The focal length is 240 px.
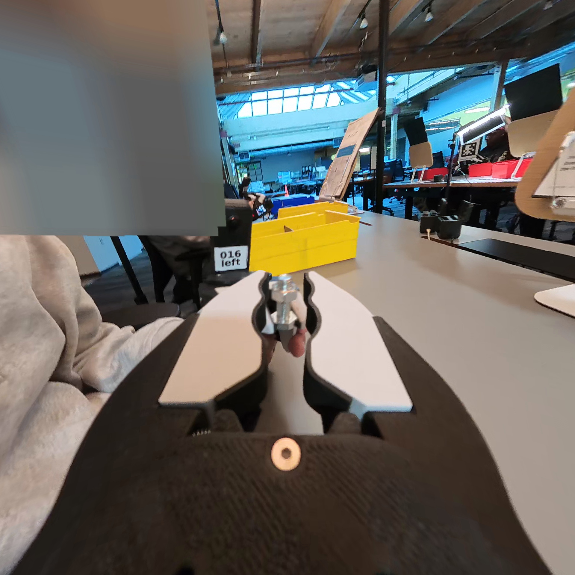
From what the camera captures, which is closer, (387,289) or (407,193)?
(387,289)

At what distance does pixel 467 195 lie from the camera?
1992mm

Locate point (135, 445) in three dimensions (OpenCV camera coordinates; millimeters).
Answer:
(-34, 36, 55)

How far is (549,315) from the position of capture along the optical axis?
321 millimetres

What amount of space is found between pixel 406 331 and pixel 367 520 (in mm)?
325

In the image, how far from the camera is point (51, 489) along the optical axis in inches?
6.82

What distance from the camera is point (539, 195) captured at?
0.315 m

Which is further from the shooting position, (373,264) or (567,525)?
(373,264)

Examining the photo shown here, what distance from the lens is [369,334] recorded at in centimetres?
8.7

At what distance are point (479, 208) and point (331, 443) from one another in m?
2.831

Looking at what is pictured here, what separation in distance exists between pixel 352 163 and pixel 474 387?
1.215m

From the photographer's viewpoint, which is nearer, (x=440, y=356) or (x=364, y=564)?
(x=364, y=564)

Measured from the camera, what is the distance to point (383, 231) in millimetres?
856

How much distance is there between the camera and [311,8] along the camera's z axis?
3.936m

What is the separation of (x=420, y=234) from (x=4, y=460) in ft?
2.957

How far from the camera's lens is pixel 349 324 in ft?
0.301

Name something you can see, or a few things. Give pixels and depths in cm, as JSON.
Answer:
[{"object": "bolt", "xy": [281, 308], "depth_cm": 16.2}]

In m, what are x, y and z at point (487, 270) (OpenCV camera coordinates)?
(0.385, -0.033, 0.466)
